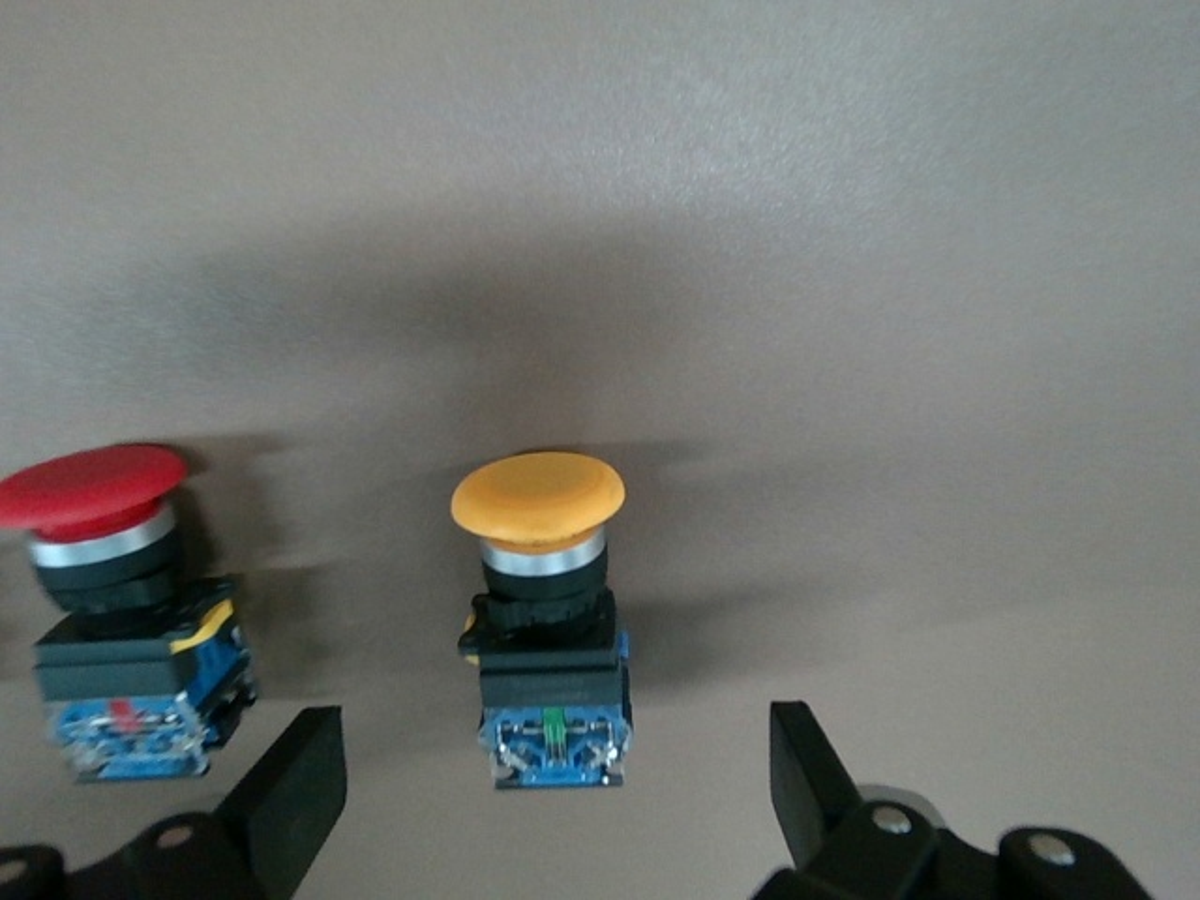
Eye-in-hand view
What's the z-distance of the red button @ 85,495 from the camera? Roughly is fine. -> 6 inches
Can you estimate how far the yellow button @ 531,501 is from the red button @ 85,495? Roughly is fine. -> 4 inches
Please report the distance between the lens and the yellow button @ 531,501. Roughly is fine. -> 6 inches
Is the yellow button @ 531,501 small enough across to fit a 0.8 inches opening? -> No
